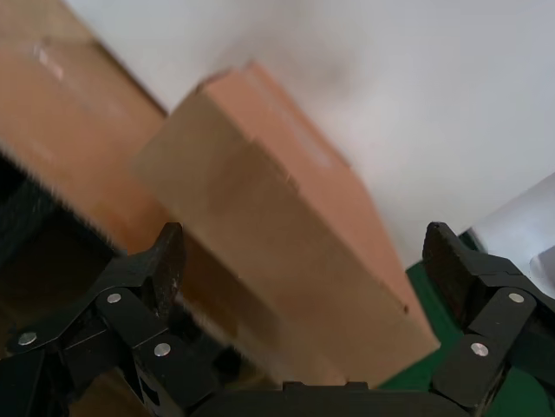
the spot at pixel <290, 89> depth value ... 34.6cm.
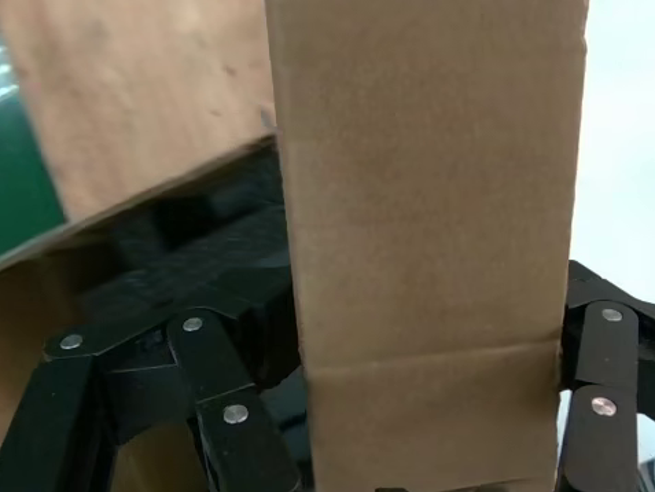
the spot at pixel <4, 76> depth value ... 52.5cm.
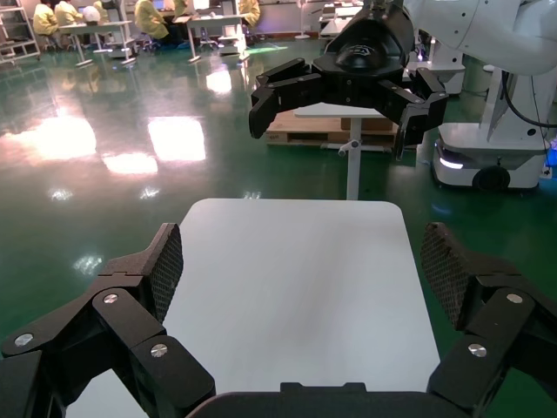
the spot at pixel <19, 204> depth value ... 221.9cm.
